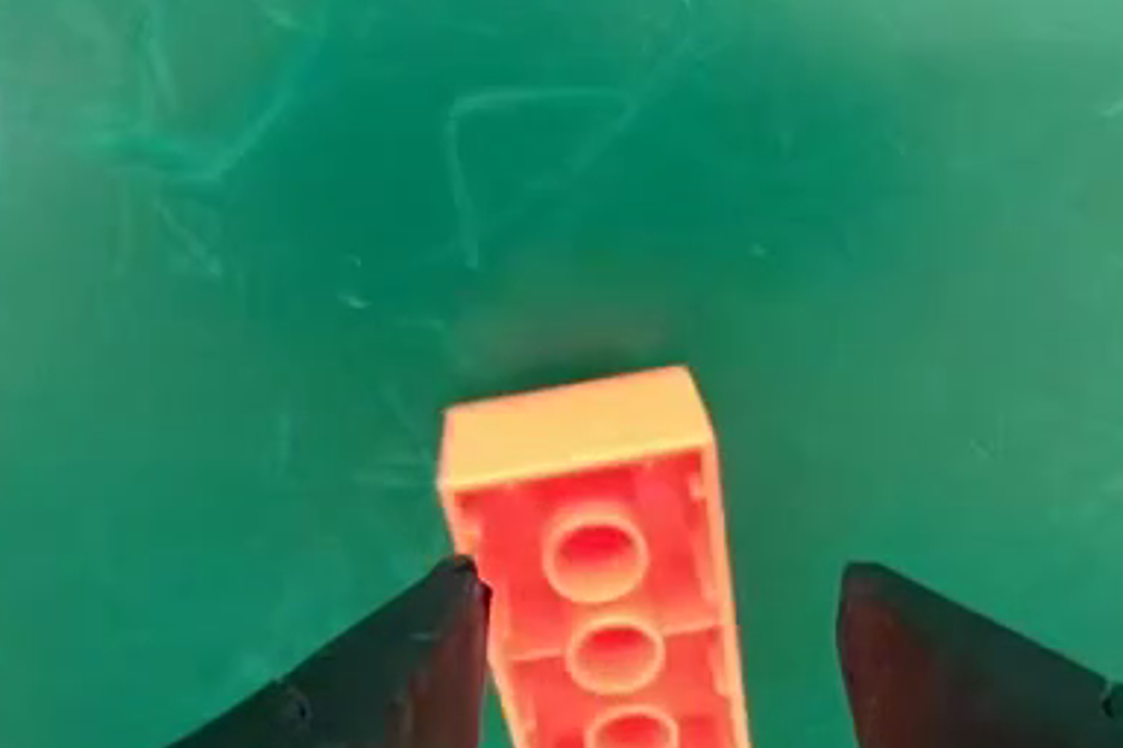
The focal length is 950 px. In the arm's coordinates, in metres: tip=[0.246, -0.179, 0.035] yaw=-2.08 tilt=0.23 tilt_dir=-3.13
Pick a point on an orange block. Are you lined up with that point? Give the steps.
Orange block: at (596, 602)
Going straight down, the gripper lands at: (653, 552)
Error right in the image ~ -0.007 m
Error up in the image ~ -0.006 m
Image right, in the arm's axes = (cos(yaw), sin(yaw)) = (cos(-2.08), sin(-2.08)) = (-0.487, -0.873)
Image up, in the arm's axes = (-sin(yaw), cos(yaw)) = (0.873, -0.487)
Move = error right * image right + error up * image up = -0.007 * (-0.487, -0.873) + (-0.006) * (0.873, -0.487) = (-0.002, 0.009) m
Target = tip + move = (0.246, -0.179) + (-0.002, 0.009) = (0.244, -0.170) m
Distance to move = sqrt((-0.002)**2 + 0.009**2) = 0.009 m
Lined up (within 0.02 m)? 0.009 < 0.02, so yes
